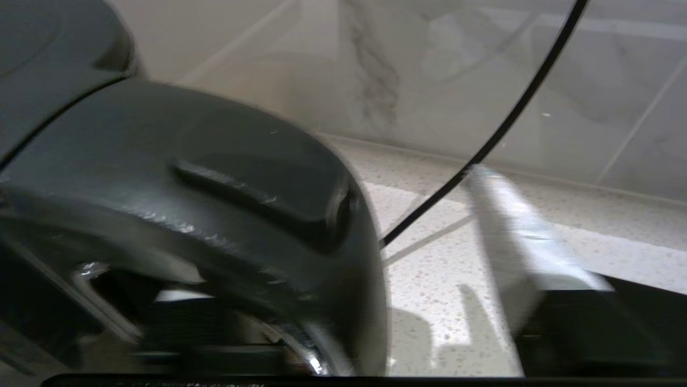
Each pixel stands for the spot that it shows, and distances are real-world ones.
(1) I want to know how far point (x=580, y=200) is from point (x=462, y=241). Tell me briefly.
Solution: About 12.1 cm.
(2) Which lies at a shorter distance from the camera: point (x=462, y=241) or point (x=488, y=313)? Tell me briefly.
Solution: Point (x=488, y=313), it seems.
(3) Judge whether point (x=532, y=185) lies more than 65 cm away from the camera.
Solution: no
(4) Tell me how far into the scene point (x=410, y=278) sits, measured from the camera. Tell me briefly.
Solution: 32.8 cm or so.
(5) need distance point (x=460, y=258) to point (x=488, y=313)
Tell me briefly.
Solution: Somewhere around 5.9 cm.
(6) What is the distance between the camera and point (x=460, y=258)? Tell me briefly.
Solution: I'd say 34.4 cm.
